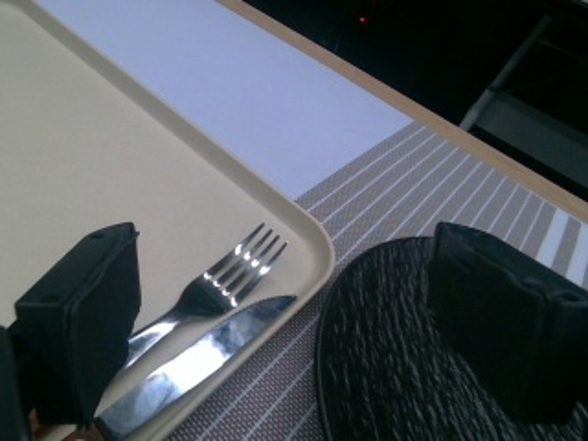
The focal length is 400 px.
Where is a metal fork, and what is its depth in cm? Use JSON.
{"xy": [214, 293], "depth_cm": 19.9}
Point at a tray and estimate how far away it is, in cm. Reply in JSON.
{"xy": [24, 151], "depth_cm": 23.6}
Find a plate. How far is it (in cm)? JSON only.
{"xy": [401, 392], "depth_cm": 17.9}
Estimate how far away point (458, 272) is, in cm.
8.4
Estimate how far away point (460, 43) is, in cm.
144.3
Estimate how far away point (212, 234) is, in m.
0.23
